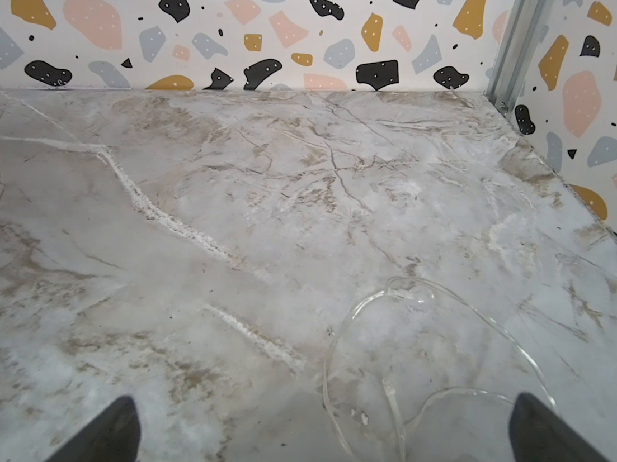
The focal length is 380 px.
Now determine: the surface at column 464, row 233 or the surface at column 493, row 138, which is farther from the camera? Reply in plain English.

In this photo, of the surface at column 464, row 233 and the surface at column 493, row 138, the more distant one is the surface at column 493, row 138.

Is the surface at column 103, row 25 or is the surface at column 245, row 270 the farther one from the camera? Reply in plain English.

As for the surface at column 103, row 25 and the surface at column 245, row 270, the farther away is the surface at column 103, row 25.

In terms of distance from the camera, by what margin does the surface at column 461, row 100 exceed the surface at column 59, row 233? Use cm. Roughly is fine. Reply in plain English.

Relative to the camera, the surface at column 461, row 100 is deeper than the surface at column 59, row 233 by 16 centimetres.

